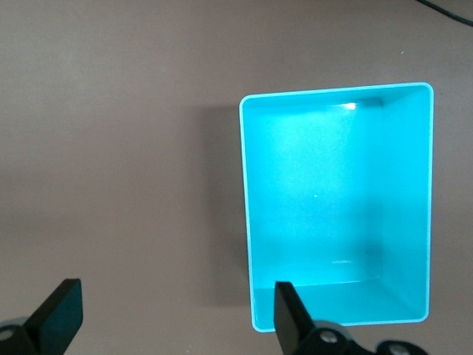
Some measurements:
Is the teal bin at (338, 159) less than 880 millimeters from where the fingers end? yes
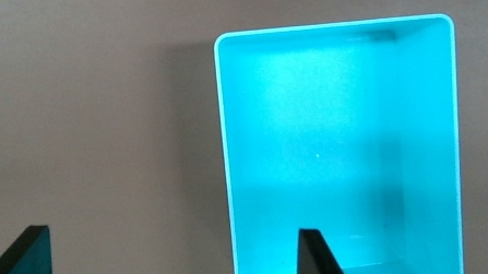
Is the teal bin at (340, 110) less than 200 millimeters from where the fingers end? no
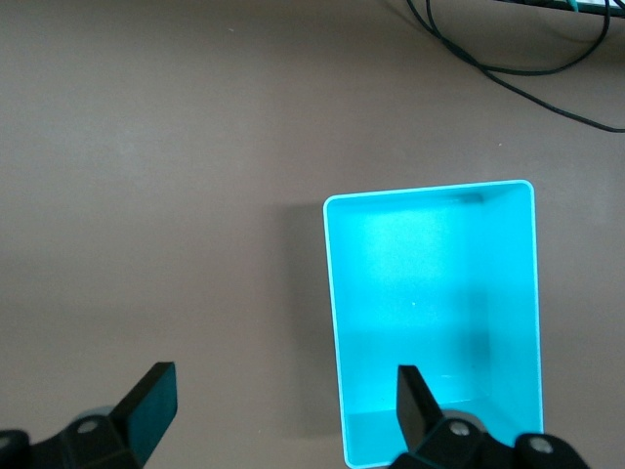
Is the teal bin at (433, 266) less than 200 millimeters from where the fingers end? no
